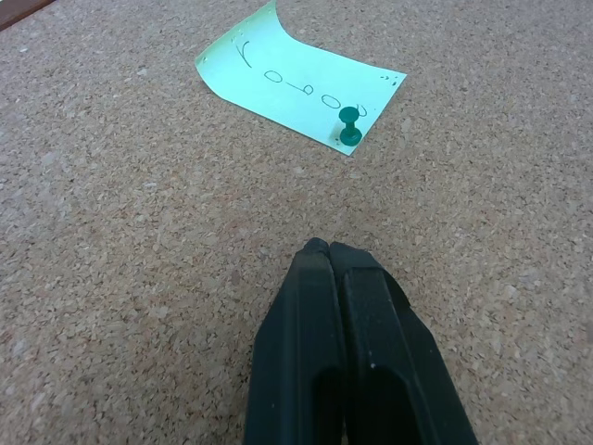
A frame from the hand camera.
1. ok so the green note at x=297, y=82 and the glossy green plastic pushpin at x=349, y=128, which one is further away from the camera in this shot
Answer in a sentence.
Comparing the green note at x=297, y=82 with the glossy green plastic pushpin at x=349, y=128, the object at greater depth is the green note.
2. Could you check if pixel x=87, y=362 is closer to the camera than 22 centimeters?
Yes.
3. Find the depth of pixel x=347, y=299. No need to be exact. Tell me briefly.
The z-distance from the camera to pixel x=347, y=299 is 7 centimeters.
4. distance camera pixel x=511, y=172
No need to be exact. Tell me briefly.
Pixel x=511, y=172 lies at roughly 12 centimeters from the camera.
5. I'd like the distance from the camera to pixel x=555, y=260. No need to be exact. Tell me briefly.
Pixel x=555, y=260 sits 11 centimeters from the camera.
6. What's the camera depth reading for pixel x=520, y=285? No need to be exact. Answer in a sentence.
In this image, the depth of pixel x=520, y=285 is roughly 10 centimeters.
